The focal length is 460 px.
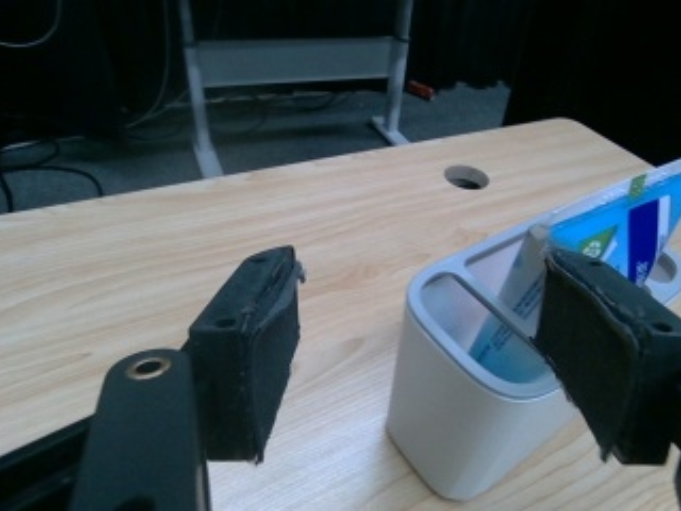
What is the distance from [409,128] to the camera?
2.033m

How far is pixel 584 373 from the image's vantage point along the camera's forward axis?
81 millimetres

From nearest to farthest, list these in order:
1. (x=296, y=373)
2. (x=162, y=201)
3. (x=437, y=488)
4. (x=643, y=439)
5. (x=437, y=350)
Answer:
(x=643, y=439)
(x=437, y=350)
(x=437, y=488)
(x=296, y=373)
(x=162, y=201)

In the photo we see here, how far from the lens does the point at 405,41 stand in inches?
65.10

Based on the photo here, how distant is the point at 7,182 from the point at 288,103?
1090 mm

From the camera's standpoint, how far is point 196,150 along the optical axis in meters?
1.673

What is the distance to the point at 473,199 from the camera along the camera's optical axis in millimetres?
464

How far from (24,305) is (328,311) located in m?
0.210

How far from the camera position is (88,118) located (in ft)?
4.690

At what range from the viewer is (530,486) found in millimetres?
252

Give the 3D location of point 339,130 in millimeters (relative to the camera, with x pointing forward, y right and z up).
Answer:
(1929, -1, 518)

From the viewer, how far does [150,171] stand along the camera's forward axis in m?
1.613

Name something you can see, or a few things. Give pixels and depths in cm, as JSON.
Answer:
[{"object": "blue-and-white packet", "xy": [635, 218], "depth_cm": 13.1}]

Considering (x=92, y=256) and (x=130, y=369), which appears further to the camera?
(x=92, y=256)

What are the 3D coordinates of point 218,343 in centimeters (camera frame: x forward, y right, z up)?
(7.1, -1.8, -1.3)

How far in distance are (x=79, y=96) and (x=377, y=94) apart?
1.306m

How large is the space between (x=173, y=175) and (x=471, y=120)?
1350 mm

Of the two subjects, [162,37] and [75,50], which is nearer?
[75,50]
